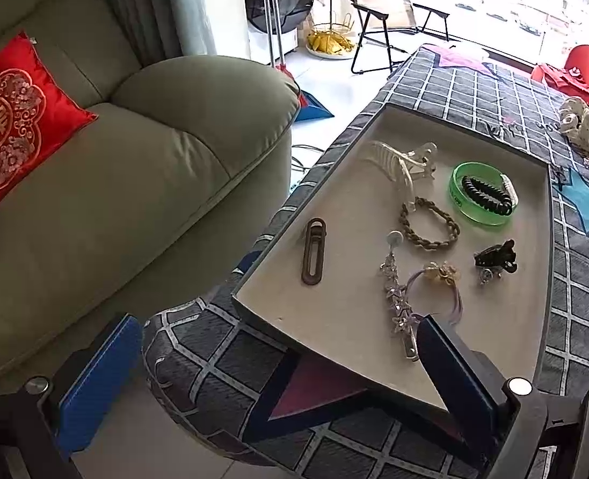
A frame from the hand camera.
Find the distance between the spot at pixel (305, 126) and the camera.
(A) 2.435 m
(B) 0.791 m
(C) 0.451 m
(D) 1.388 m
D
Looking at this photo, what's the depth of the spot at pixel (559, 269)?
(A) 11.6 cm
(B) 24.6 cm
B
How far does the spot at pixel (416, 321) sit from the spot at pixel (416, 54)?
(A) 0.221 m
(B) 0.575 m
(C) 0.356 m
B
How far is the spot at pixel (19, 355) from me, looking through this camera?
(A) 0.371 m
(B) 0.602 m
A
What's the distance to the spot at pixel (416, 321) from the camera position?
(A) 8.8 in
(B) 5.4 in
A
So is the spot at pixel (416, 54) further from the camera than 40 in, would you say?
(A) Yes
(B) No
B
